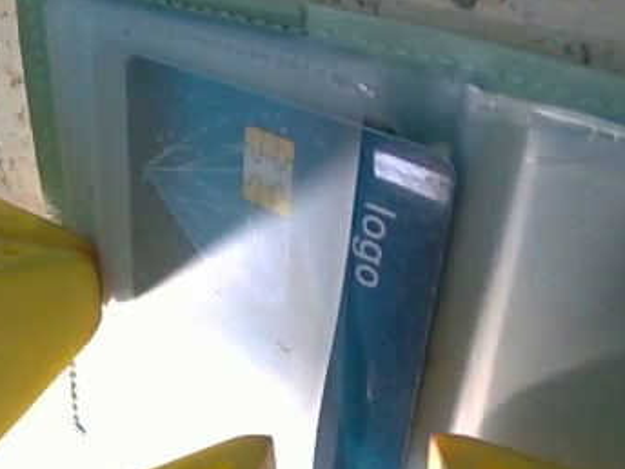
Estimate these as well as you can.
Please compare the surface at x=35, y=48 and the blue card at x=384, y=346 and say which is nearer to the camera. -> The blue card at x=384, y=346.
How much is the distance from the blue card at x=384, y=346 to the surface at x=458, y=280? -> 0.014m.
Range to the surface at x=527, y=211? -> 0.080m.
Which of the two, the surface at x=175, y=46 or the surface at x=124, y=426, is further from the camera? -> The surface at x=124, y=426.
